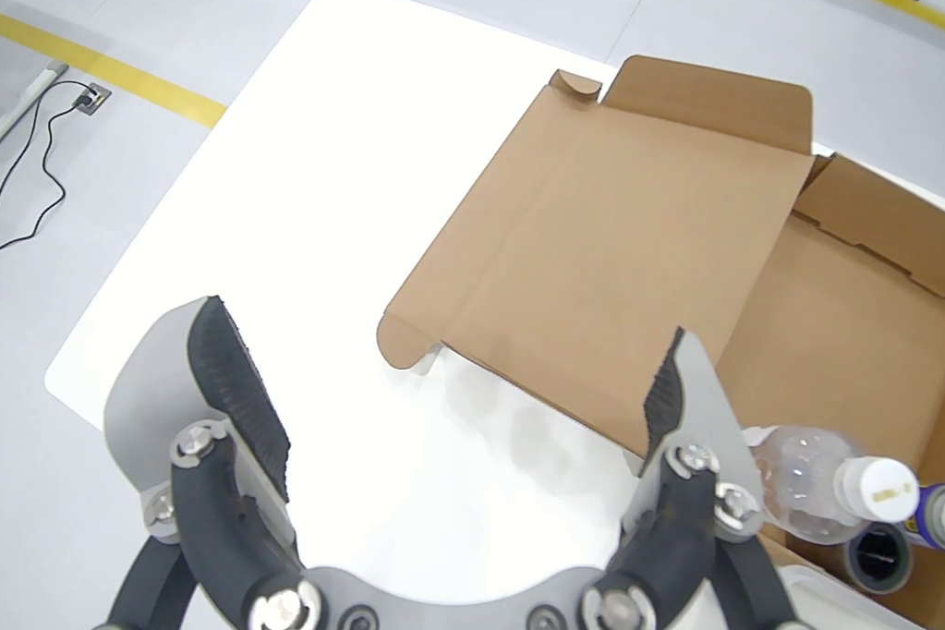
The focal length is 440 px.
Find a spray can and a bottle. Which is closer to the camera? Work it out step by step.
Spray can: pixel (944, 514), depth ≈ 26.3 cm
Bottle: pixel (825, 490), depth ≈ 22.3 cm
Compare the depths: 22.3 < 26.3
Answer: bottle
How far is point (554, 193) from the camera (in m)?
0.43
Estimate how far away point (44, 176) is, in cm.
147.1
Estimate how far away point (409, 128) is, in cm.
48.8
